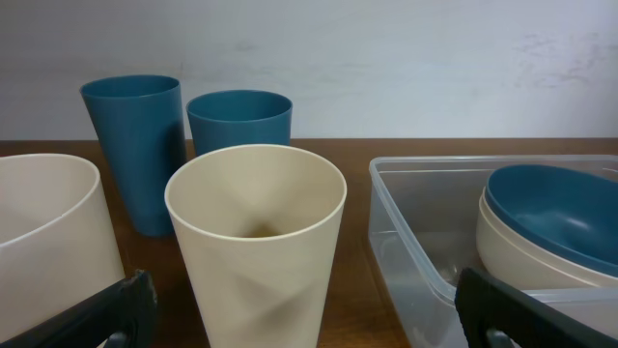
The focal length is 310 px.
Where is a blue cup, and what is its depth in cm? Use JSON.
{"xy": [133, 104], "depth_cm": 27.9}
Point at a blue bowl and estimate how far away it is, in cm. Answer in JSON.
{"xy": [554, 202], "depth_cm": 36.0}
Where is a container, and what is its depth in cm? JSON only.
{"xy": [428, 188], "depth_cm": 35.8}
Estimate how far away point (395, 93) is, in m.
0.628
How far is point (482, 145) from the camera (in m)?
0.663
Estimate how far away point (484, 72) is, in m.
0.629
